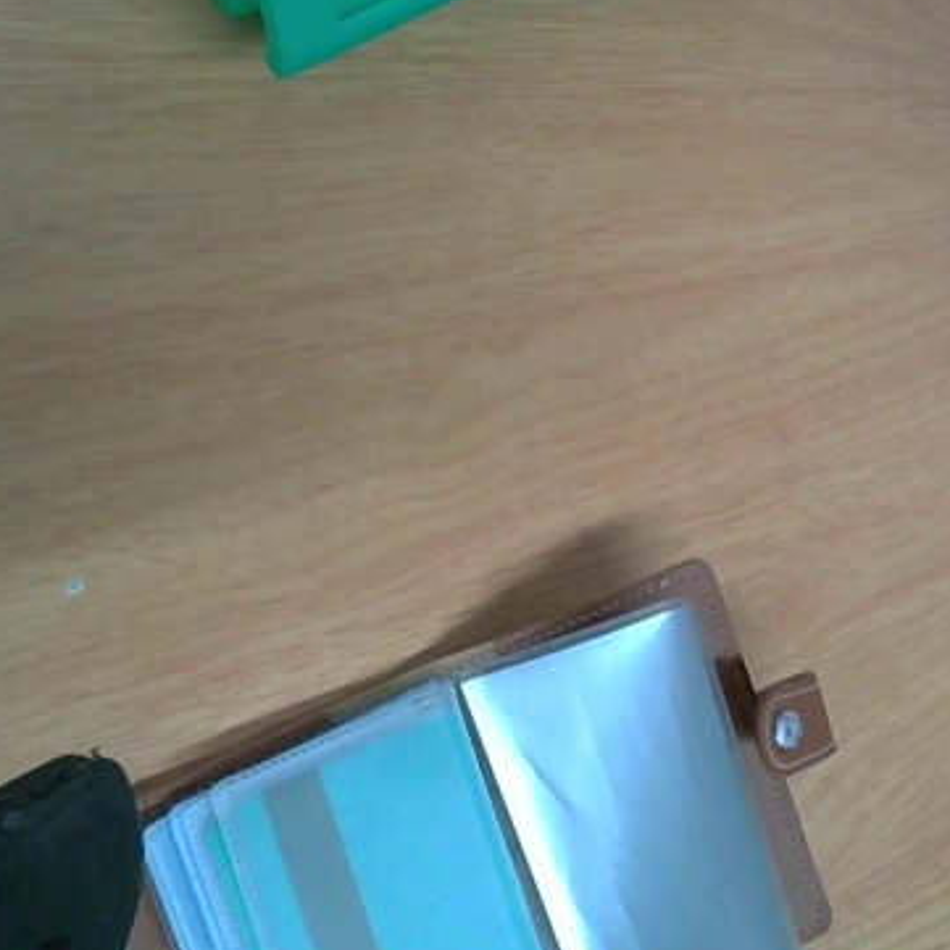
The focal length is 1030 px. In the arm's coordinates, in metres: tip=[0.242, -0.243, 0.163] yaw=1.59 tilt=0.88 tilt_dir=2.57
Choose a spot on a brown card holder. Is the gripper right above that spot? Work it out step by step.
Brown card holder: at (785, 732)
Where the gripper would land: (227, 751)
Gap right in the picture ≈ 0.120 m
Gap up in the picture ≈ 0.005 m
Picture right, in the arm's axes = (cos(yaw), sin(yaw)) = (cos(1.59), sin(1.59)) = (-0.019, 1.000)
Picture up, in the arm's axes = (-sin(yaw), cos(yaw)) = (-1.000, -0.019)
Move = gap right · picture right + gap up · picture up = 0.120 · (-0.019, 1.000) + 0.005 · (-1.000, -0.019) = (-0.007, 0.120) m
New position = tip + move = (0.242, -0.243) + (-0.007, 0.120) = (0.235, -0.123) m
Length of the move = √((-0.007)² + 0.120²) = 0.120 m
Lined up (within 0.02 m)? 0.120 ≥ 0.02, so no
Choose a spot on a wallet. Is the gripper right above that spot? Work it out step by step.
Wallet: at (503, 856)
Where the gripper would land: (227, 751)
Gap right in the picture ≈ 0.063 m
Gap up in the picture ≈ -0.024 m
Picture right, in the arm's axes = (cos(yaw), sin(yaw)) = (cos(1.59), sin(1.59)) = (-0.019, 1.000)
Picture up, in the arm's axes = (-sin(yaw), cos(yaw)) = (-1.000, -0.019)
Move = gap right · picture right + gap up · picture up = 0.063 · (-0.019, 1.000) + (-0.024) · (-1.000, -0.019) = (0.023, 0.063) m
New position = tip + move = (0.242, -0.243) + (0.023, 0.063) = (0.265, -0.180) m
Length of the move = √(0.023² + 0.063²) = 0.067 m
Lined up (within 0.02 m)? 0.067 ≥ 0.02, so no
